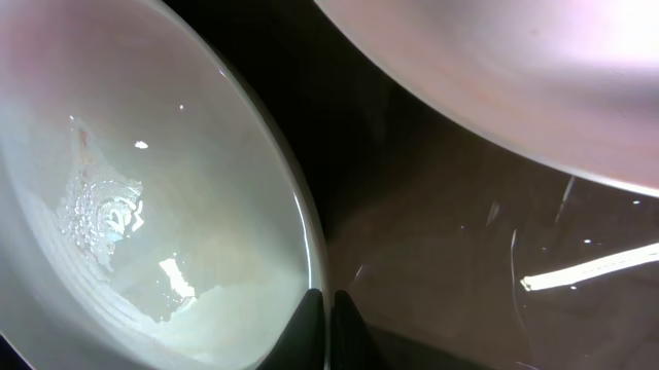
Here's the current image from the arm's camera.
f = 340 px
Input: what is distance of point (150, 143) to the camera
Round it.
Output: about 5 inches
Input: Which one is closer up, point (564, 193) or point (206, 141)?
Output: point (564, 193)
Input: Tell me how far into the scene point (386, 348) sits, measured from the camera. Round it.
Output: about 5 inches
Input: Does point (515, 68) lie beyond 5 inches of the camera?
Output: no
